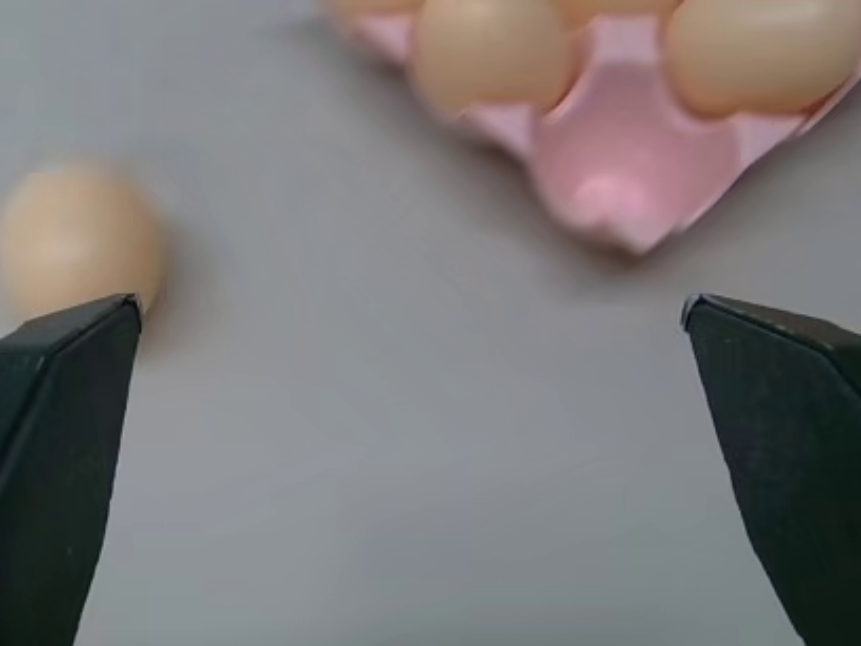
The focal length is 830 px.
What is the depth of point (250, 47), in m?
0.266
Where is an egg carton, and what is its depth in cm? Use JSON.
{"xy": [623, 167], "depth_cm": 21.1}
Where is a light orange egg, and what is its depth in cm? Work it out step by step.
Pixel: (492, 43)
Endpoints: (414, 49), (565, 36)
Size in pixels = sqrt((565 - 414)^2 + (49 - 36)^2) = 152 px
Actual size ≈ 3.9 cm
Depth = focal length * actual size / size in pixels = 830 * 3.9 / 152 = 21.3 cm
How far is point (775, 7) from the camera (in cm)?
19.9
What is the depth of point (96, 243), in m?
0.183
